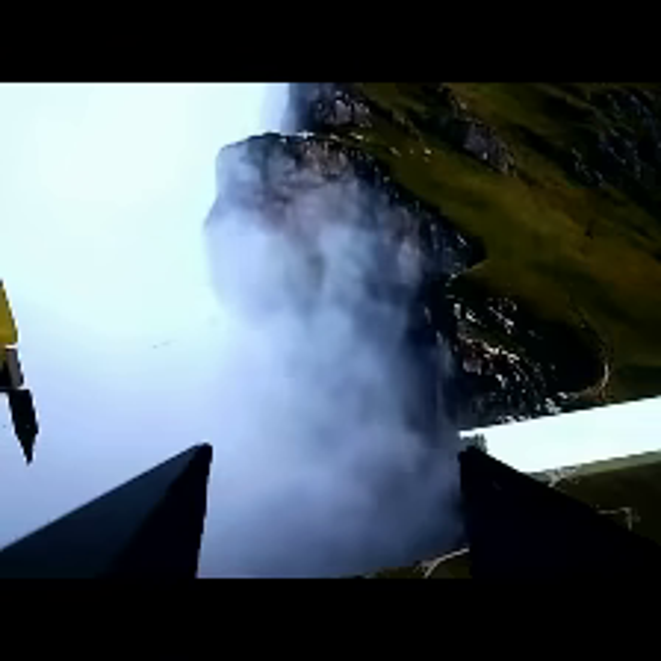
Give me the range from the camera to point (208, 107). Its depth is about 39.0 cm.
